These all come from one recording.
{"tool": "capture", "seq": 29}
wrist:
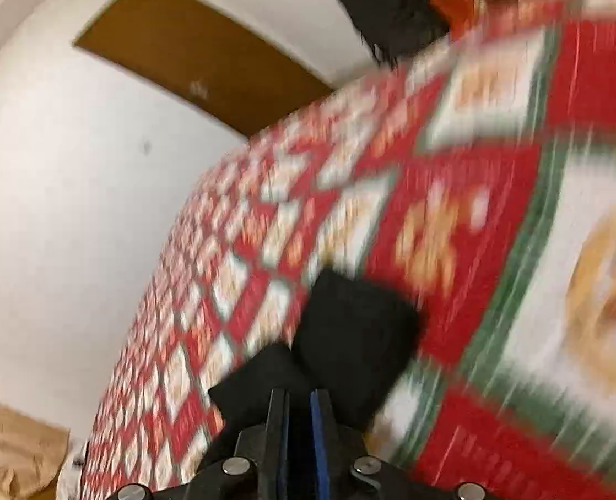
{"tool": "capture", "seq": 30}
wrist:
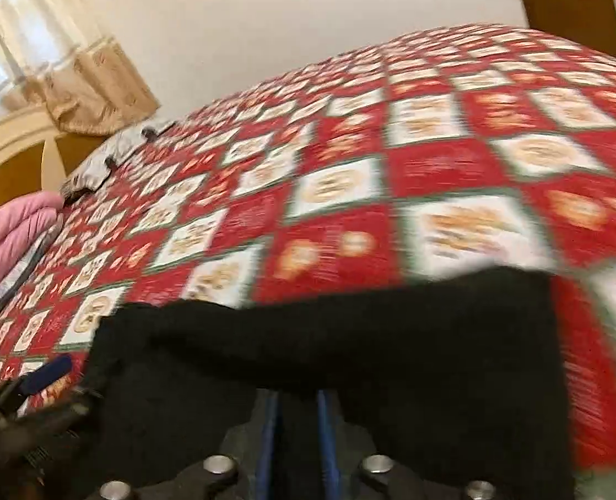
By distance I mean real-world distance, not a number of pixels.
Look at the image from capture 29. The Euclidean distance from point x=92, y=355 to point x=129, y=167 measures 4 feet.
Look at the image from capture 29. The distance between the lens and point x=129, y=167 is 7 feet.
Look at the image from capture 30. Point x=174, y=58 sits 6 feet from the camera.
